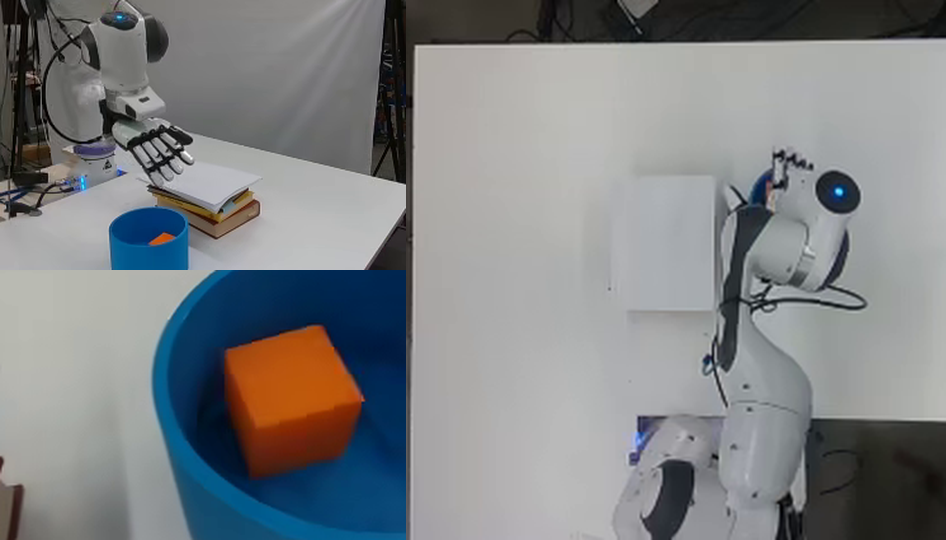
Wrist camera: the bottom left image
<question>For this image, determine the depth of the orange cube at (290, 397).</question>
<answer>0.250 m.</answer>
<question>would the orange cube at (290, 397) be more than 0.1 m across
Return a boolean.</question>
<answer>False</answer>
